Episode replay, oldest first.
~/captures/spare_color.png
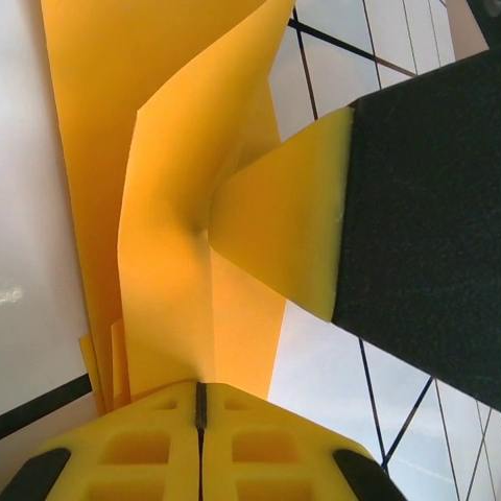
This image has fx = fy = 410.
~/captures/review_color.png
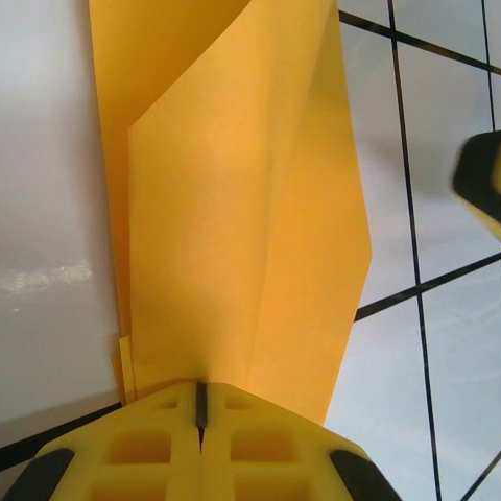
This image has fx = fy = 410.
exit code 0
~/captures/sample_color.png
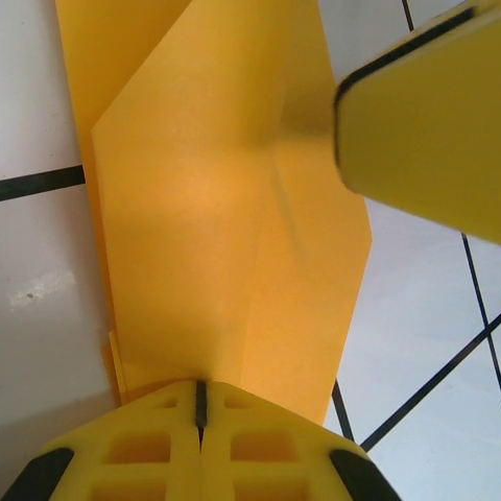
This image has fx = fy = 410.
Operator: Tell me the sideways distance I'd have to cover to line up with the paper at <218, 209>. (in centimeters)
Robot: Right by 0.3 cm.
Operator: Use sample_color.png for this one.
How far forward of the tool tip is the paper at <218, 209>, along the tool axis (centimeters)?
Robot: Around 1.2 cm.
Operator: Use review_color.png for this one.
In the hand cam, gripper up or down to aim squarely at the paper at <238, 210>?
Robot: Up.
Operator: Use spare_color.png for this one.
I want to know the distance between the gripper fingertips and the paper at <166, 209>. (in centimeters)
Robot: Around 4.5 cm.
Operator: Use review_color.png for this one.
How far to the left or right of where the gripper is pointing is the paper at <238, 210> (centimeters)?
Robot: Right by 0.7 cm.
